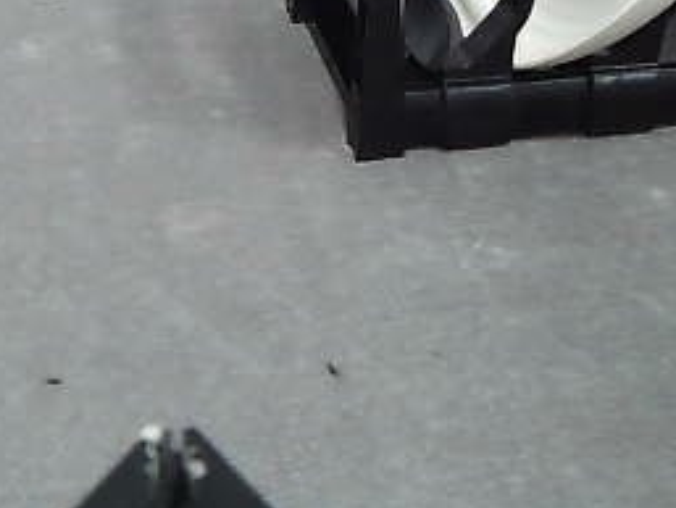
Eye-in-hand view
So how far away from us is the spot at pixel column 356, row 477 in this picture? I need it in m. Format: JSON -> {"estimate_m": 0.277}
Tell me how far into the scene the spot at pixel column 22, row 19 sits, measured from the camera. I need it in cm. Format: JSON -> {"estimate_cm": 45.2}
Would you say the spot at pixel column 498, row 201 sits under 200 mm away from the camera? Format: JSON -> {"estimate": false}
